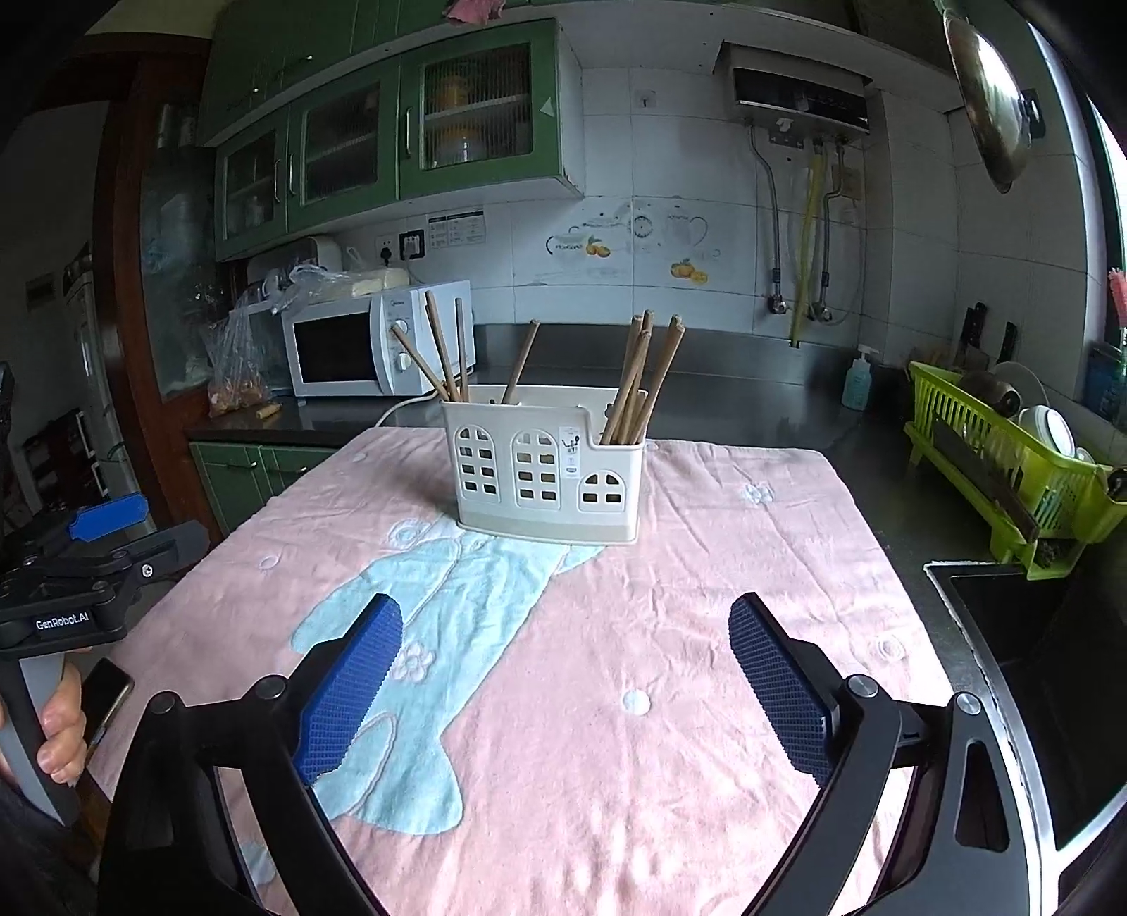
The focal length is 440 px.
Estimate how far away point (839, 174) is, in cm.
74.7
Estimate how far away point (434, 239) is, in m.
1.081
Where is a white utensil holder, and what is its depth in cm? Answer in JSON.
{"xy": [534, 472], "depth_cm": 40.8}
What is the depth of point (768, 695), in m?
0.084
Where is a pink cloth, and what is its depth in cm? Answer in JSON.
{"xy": [600, 809], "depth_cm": 20.0}
